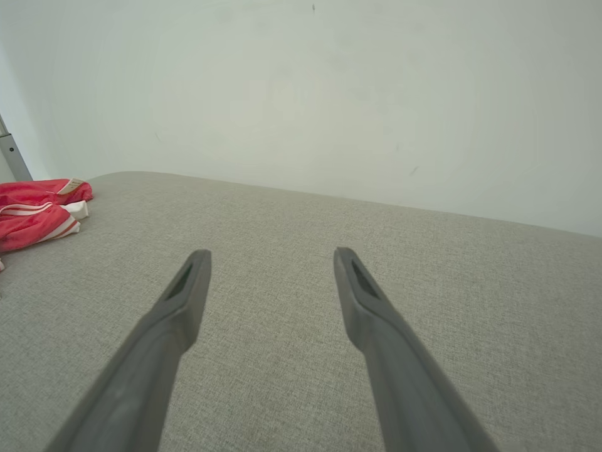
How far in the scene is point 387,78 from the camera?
50.6 cm

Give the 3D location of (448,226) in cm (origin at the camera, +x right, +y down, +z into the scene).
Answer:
(16.4, 0.1, 35.0)

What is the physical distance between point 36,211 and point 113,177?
0.22 meters

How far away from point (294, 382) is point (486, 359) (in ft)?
0.40

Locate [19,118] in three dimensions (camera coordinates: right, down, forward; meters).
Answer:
(-0.903, -0.350, 0.932)

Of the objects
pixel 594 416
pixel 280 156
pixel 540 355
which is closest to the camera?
pixel 594 416

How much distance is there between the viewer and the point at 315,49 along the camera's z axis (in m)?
0.53

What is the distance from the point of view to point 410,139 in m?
0.53

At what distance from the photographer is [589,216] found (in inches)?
18.61

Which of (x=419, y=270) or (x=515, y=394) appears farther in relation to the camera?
(x=419, y=270)

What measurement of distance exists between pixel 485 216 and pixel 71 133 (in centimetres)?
106.3

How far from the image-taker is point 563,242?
31.6 centimetres

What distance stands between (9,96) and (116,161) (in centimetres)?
47.0

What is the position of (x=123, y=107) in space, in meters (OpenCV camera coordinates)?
(-0.438, -0.292, 0.747)

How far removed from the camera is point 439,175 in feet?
1.75

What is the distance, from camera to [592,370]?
182 millimetres

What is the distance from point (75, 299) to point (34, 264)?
9.7cm

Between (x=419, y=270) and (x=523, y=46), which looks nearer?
(x=419, y=270)

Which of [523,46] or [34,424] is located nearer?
[34,424]

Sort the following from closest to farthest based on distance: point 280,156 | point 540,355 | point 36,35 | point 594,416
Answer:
point 594,416 < point 540,355 < point 280,156 < point 36,35

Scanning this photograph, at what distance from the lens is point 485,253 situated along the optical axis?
0.972 feet

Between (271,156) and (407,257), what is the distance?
426 mm

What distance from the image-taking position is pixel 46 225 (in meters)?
0.32
